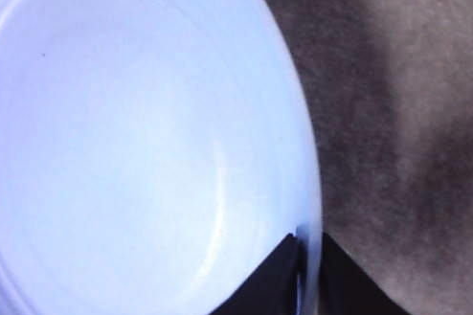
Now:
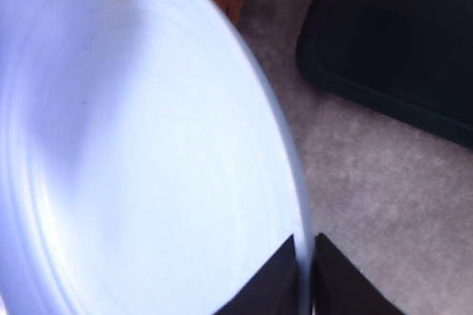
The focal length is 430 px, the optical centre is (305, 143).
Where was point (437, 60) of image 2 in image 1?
out of view
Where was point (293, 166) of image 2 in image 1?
moved
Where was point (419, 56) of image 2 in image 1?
out of view
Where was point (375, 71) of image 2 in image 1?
out of view
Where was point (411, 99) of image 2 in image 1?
out of view
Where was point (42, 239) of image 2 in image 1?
out of view
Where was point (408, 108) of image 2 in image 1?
out of view
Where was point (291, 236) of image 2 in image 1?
on the gripper
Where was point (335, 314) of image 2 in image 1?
on the gripper
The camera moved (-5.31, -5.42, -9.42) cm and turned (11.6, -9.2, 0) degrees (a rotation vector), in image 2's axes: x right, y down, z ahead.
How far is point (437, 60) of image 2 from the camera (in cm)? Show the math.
In image 1: out of view, so can't triangulate
Depth ≈ 23.1 cm
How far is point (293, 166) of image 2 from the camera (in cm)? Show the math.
In image 1: it moved, so can't triangulate
Depth ≈ 9.9 cm
